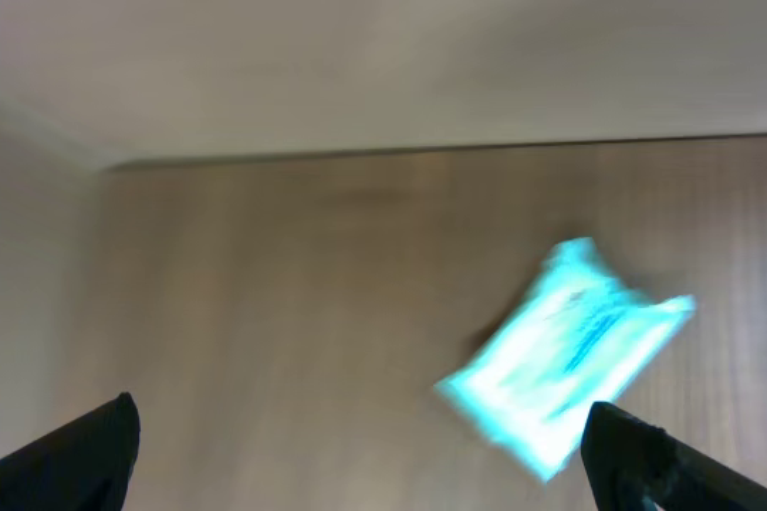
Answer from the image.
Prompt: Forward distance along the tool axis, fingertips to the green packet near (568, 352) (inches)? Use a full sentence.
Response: In the pointing direction, the distance still to close between the jaws and the green packet near (568, 352) is 6.3 in.

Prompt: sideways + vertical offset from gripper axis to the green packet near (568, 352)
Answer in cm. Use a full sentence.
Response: In gripper coordinates, pointing the fingers straight at the green packet near (568, 352) calls for a shift of 12.7 cm right and 10.1 cm down.

